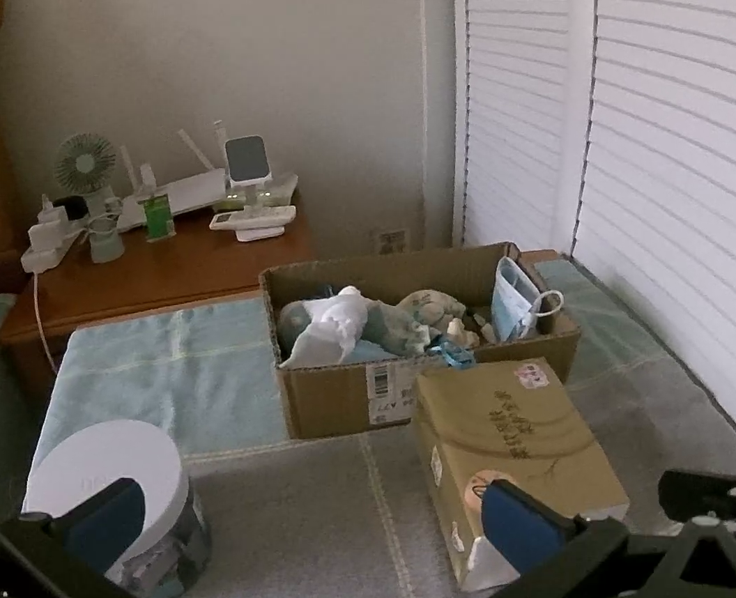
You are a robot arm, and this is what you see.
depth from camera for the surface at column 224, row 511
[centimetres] 31.0 centimetres
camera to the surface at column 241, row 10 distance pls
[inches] 33.0 inches
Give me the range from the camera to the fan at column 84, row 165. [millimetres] 698 millimetres
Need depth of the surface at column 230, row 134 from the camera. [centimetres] 94.6 centimetres
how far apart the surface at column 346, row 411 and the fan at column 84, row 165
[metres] 0.615 metres
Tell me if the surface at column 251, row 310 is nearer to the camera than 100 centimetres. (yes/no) Yes
